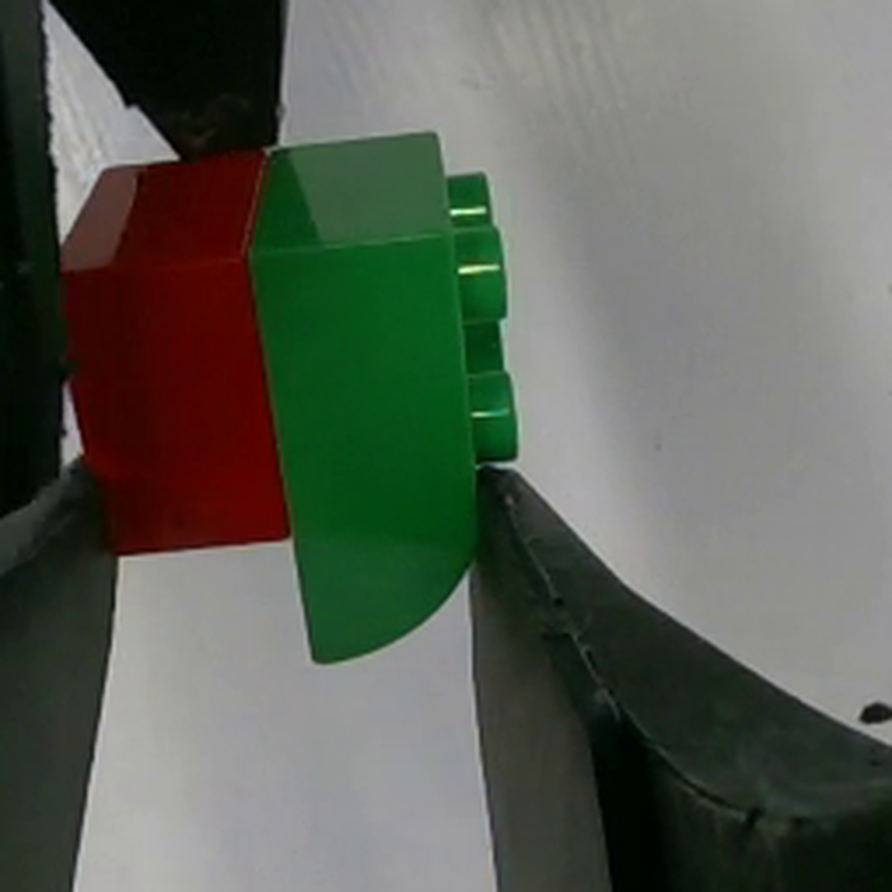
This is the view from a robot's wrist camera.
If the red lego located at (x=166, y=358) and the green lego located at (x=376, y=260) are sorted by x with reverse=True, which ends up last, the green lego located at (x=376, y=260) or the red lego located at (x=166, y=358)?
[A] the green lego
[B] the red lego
B
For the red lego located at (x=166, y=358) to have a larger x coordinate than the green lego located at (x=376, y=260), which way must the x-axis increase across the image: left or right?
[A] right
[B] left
B
